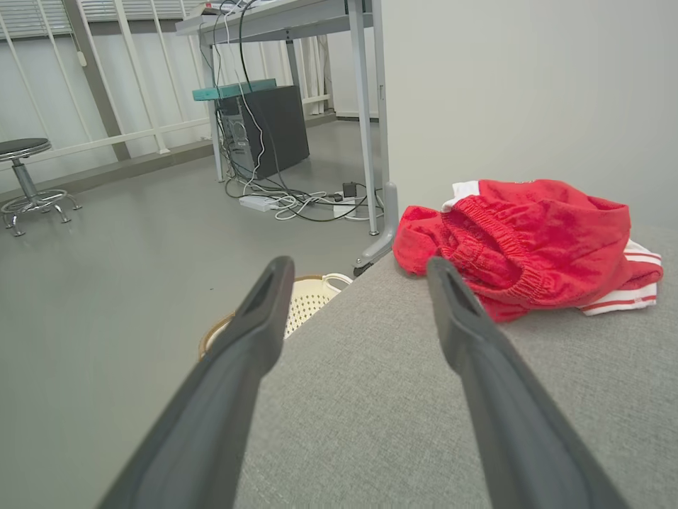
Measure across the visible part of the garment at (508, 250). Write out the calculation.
Actual size ~ 24.3 cm
Edge pixels: (393, 250), (648, 250)
Apparent size = 648 - 393 = 255 px
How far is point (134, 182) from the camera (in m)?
2.279
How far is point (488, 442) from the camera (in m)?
0.062
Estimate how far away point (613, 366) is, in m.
0.237
